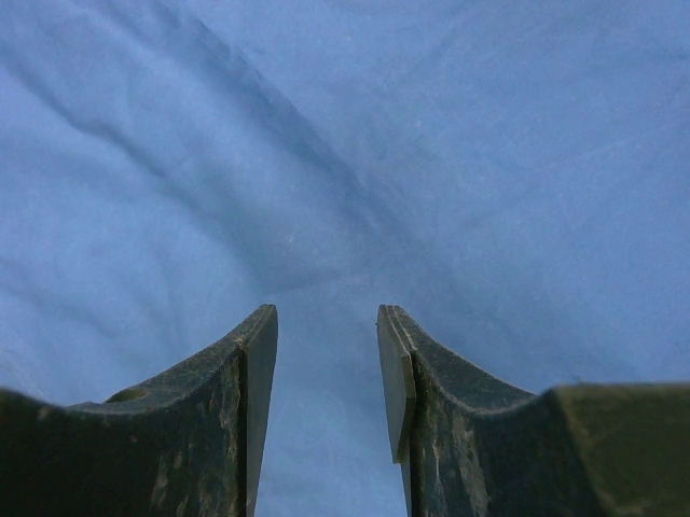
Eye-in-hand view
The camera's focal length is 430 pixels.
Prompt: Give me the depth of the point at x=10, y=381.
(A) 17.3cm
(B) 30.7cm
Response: (B)

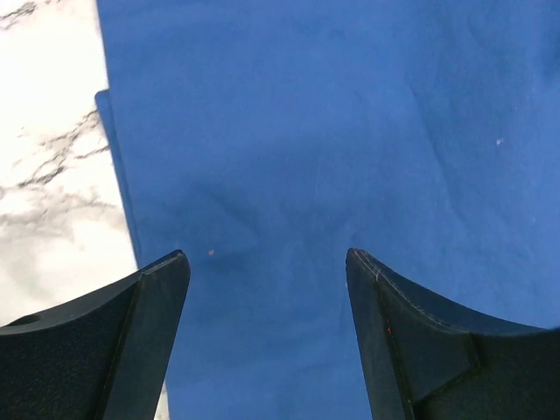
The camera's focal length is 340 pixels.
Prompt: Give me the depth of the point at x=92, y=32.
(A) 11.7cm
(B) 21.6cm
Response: (B)

